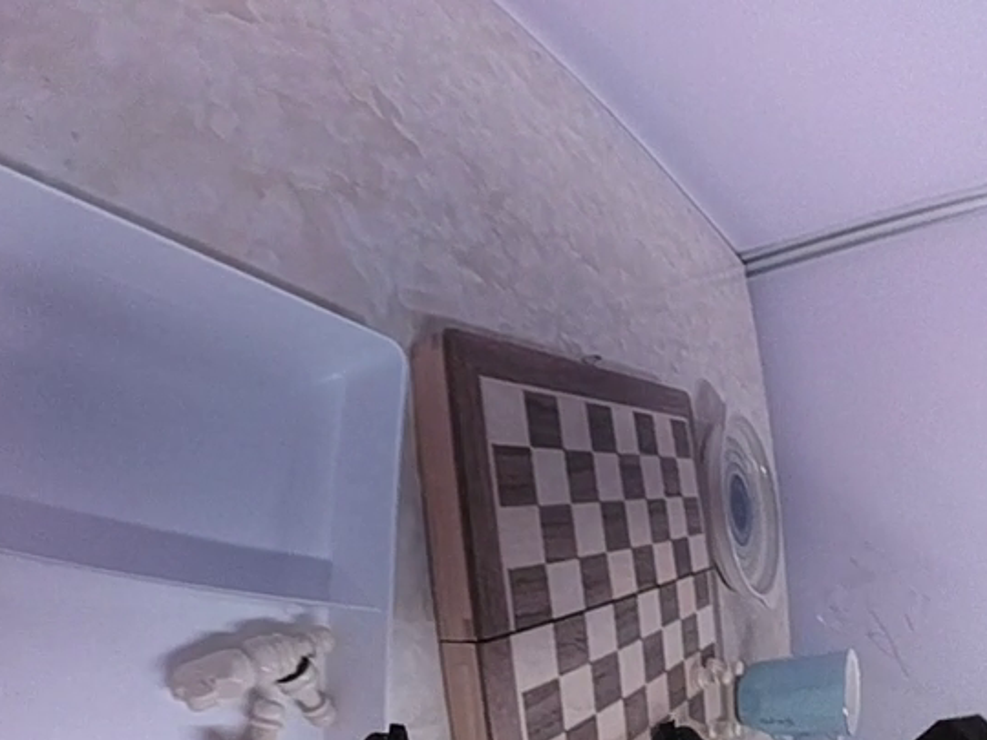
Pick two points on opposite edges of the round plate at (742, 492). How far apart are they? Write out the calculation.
Real span ≈ 18.5 cm
Edge pixels: (735, 415), (751, 594)
Span in the image = √((751 - 735)² + (594 - 415)²) = 180 px
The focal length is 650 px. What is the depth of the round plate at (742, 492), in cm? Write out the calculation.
Depth = focal length · real span / span in the image = 650 · 18.5 / 180 = 66.8 cm
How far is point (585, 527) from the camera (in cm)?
35.5
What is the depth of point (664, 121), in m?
0.648
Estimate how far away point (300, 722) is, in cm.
21.7
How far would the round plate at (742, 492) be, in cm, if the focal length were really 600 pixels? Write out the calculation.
Depth = focal length · real span / span in the image = 600 · 18.5 / 180 = 61.7 cm
